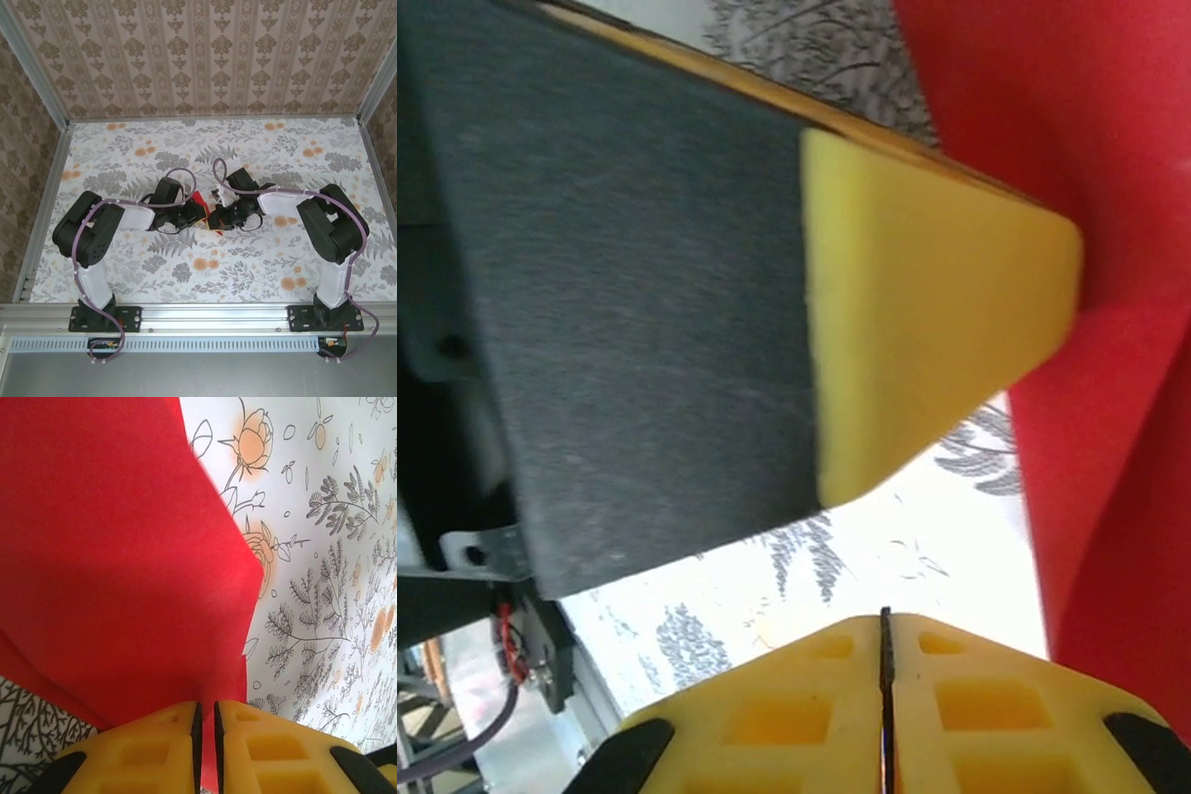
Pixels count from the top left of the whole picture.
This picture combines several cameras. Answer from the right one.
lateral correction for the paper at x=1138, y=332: Right.
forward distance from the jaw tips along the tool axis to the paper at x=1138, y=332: 0.7 cm.
